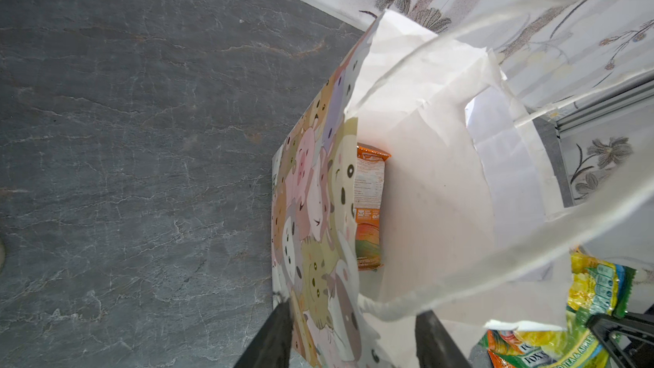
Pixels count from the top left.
Where does the bag at (450,91) sit, left or right, with respect to the gripper?
(1) right (2) left
-> (1) right
Forward distance along the gripper's pointing direction, fingertips to the bag at (450,91)?
(1) 6.9 in (2) 4.0 in
-> (1) 6.9 in
